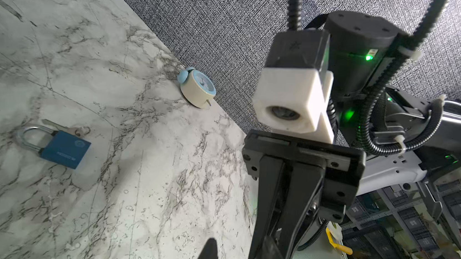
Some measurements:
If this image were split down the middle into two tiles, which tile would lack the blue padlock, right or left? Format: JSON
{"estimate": "right"}
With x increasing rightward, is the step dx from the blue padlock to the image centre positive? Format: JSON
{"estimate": "yes"}
